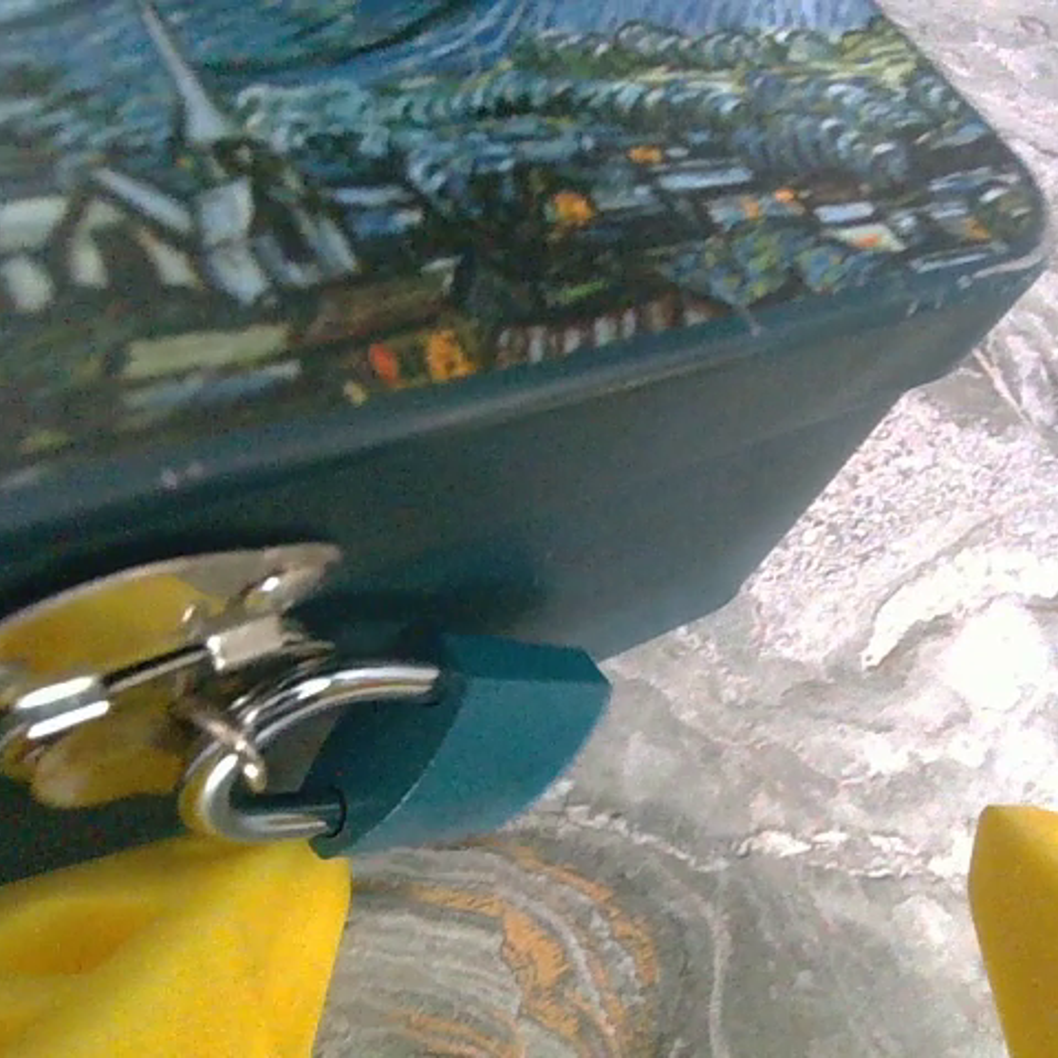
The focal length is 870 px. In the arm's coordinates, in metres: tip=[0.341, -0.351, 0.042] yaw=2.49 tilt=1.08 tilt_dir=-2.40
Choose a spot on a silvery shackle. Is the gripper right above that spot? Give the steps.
Silvery shackle: pixel (294, 717)
Going straight down, the gripper lands at: (605, 897)
Error right in the picture ≈ -0.038 m
Error up in the picture ≈ 0.001 m
Picture right, in the arm's axes = (cos(yaw), sin(yaw)) = (cos(2.49), sin(2.49)) = (-0.795, 0.606)
Picture up, in the arm's axes = (-sin(yaw), cos(yaw)) = (-0.606, -0.795)
Move = error right × picture right + error up × picture up = -0.038 × (-0.795, 0.606) + 0.001 × (-0.606, -0.795) = (0.030, -0.024) m
New position = tip + move = (0.341, -0.351) + (0.030, -0.024) = (0.371, -0.375) m
Distance to move = √(0.030² + (-0.024)²) = 0.038 m
Lined up (within 0.02 m)? 0.038 ≥ 0.02, so no
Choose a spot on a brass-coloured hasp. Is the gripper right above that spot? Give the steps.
Brass-coloured hasp: pixel (142, 640)
Going straight down, the gripper lands at: (605, 897)
Error right in the picture ≈ -0.045 m
Error up in the picture ≈ 0.000 m
Picture right, in the arm's axes = (cos(yaw), sin(yaw)) = (cos(2.49), sin(2.49)) = (-0.795, 0.606)
Picture up, in the arm's axes = (-sin(yaw), cos(yaw)) = (-0.606, -0.795)
Move = error right × picture right + error up × picture up = -0.045 × (-0.795, 0.606) + 0.000 × (-0.606, -0.795) = (0.036, -0.027) m
New position = tip + move = (0.341, -0.351) + (0.036, -0.027) = (0.377, -0.378) m
Distance to move = √(0.036² + (-0.027)²) = 0.045 m
Lined up (within 0.02 m)? 0.045 ≥ 0.02, so no
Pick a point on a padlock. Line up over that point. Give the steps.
Padlock: pixel (470, 739)
Going straight down, the gripper lands at: (605, 897)
Error right in the picture ≈ -0.023 m
Error up in the picture ≈ 0.006 m
Picture right, in the arm's axes = (cos(yaw), sin(yaw)) = (cos(2.49), sin(2.49)) = (-0.795, 0.606)
Picture up, in the arm's axes = (-sin(yaw), cos(yaw)) = (-0.606, -0.795)
Move = error right × picture right + error up × picture up = -0.023 × (-0.795, 0.606) + 0.006 × (-0.606, -0.795) = (0.015, -0.019) m
New position = tip + move = (0.341, -0.351) + (0.015, -0.019) = (0.356, -0.370) m
Distance to move = √(0.015² + (-0.019)²) = 0.024 m
Lined up before the move (within 0.02 m)? 0.024 ≥ 0.02, so no
